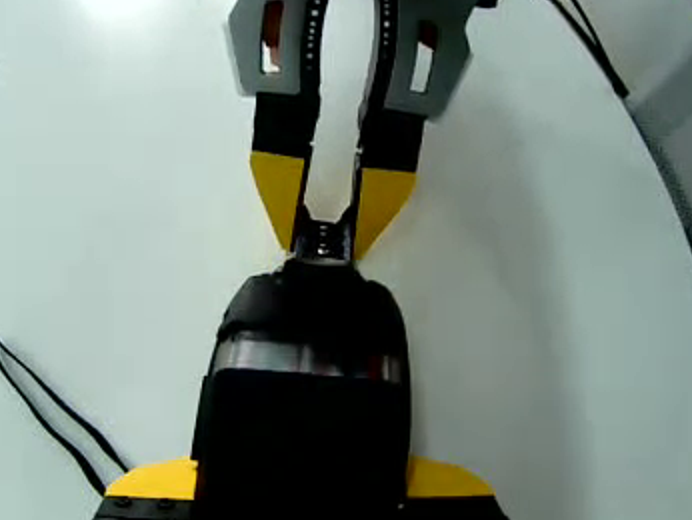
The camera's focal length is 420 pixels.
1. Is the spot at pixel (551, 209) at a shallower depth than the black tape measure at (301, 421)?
No
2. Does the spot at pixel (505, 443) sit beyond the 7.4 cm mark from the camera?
Yes
